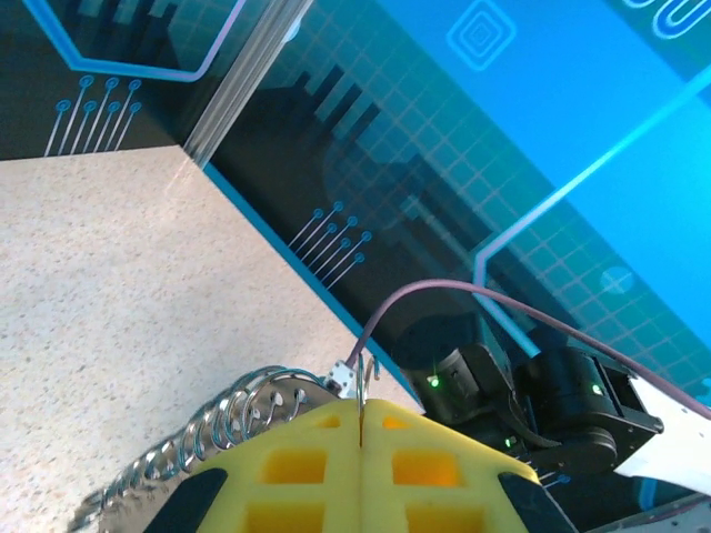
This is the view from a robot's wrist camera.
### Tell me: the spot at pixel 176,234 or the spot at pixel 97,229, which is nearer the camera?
the spot at pixel 97,229

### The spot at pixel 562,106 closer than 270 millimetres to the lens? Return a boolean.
false

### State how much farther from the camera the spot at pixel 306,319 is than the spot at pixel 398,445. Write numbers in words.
six hundred fifty millimetres

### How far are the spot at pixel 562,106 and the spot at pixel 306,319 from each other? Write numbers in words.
four hundred ninety-seven millimetres

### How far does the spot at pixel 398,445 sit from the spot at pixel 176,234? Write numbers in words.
six hundred forty-four millimetres

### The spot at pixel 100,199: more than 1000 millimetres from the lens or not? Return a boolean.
false

